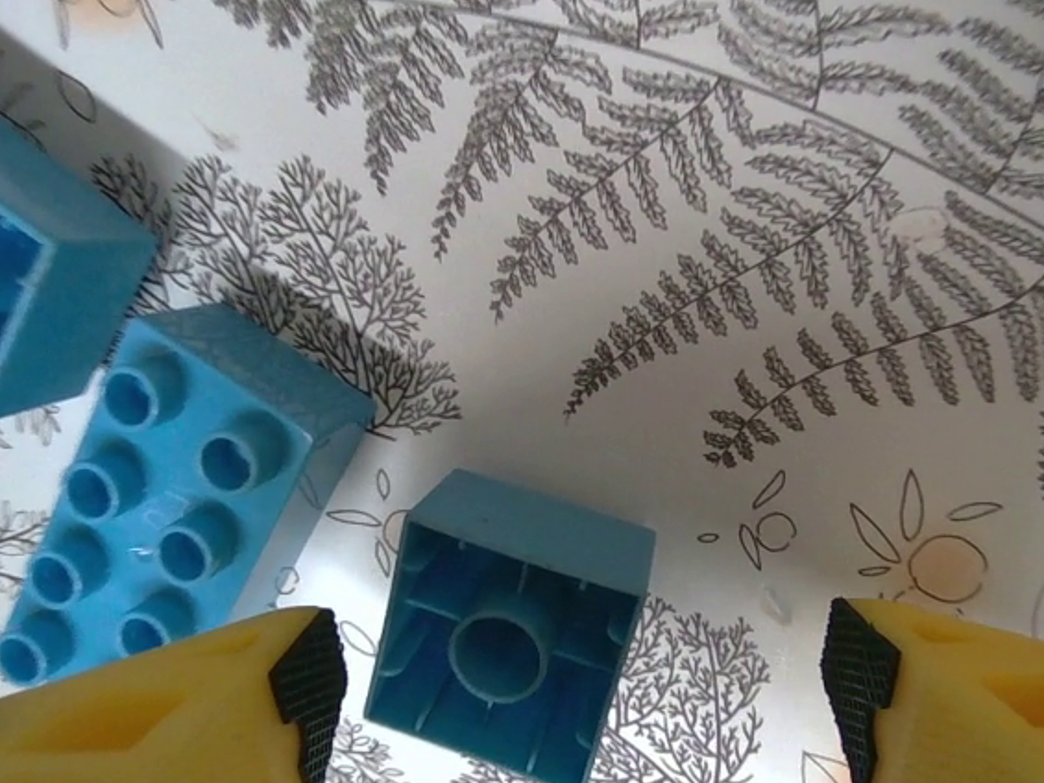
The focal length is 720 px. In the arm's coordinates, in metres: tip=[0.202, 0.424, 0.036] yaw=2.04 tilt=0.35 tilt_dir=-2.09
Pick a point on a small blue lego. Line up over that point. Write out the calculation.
Small blue lego: at (514, 630)
Going straight down, the gripper lands at: (586, 627)
Error right in the image ≈ -0.011 m
Error up in the image ≈ -0.002 m
Image right, in the arm's axes = (cos(yaw), sin(yaw)) = (cos(2.04), sin(2.04)) = (-0.452, 0.892)
Image up, in the arm's axes = (-sin(yaw), cos(yaw)) = (-0.892, -0.452)
Move = error right × image right + error up × image up = -0.011 × (-0.452, 0.892) + (-0.002) × (-0.892, -0.452) = (0.007, -0.009) m
Goal = tip + move = (0.202, 0.424) + (0.007, -0.009) = (0.209, 0.415) m
Length of the move = √(0.007² + (-0.009)²) = 0.011 m
Already lined up (within 0.02 m)? 0.011 < 0.02, so yes
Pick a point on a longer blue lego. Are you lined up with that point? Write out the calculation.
Longer blue lego: at (172, 492)
Going straight down, the gripper lands at: (586, 627)
Error right in the image ≈ -0.061 m
Error up in the image ≈ 0.016 m
Image right, in the arm's axes = (cos(yaw), sin(yaw)) = (cos(2.04), sin(2.04)) = (-0.452, 0.892)
Image up, in the arm's axes = (-sin(yaw), cos(yaw)) = (-0.892, -0.452)
Move = error right × image right + error up × image up = -0.061 × (-0.452, 0.892) + 0.016 × (-0.892, -0.452) = (0.013, -0.062) m
Goal = tip + move = (0.202, 0.424) + (0.013, -0.062) = (0.215, 0.362) m
Length of the move = √(0.013² + (-0.062)²) = 0.063 m
Lined up (within 0.02 m)? 0.063 ≥ 0.02, so no
